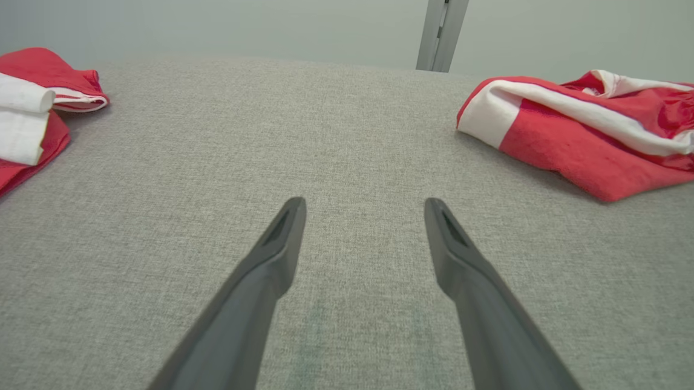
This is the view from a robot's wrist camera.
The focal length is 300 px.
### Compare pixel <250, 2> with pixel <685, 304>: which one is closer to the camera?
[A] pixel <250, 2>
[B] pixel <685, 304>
[B] pixel <685, 304>

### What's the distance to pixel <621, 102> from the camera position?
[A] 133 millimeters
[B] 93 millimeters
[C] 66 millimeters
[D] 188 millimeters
[D] 188 millimeters

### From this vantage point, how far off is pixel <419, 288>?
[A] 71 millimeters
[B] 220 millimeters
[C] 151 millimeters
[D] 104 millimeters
[C] 151 millimeters

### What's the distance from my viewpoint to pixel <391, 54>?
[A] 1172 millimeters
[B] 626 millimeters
[B] 626 millimeters

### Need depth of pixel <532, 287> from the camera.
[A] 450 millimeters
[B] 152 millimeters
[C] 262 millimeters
[B] 152 millimeters

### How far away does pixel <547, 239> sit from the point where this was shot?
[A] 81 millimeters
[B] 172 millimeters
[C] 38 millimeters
[B] 172 millimeters

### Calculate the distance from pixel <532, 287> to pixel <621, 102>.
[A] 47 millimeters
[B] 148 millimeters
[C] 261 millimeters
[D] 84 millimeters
[B] 148 millimeters

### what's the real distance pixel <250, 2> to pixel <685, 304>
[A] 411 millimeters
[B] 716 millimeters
[B] 716 millimeters

